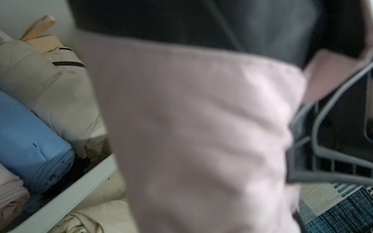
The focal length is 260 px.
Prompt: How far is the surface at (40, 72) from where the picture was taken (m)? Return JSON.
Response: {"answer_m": 0.311}

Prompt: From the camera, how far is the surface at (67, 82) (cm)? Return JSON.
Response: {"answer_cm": 32.1}

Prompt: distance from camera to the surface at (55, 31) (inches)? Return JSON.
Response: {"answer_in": 15.3}

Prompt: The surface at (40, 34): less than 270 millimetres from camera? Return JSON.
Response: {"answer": false}

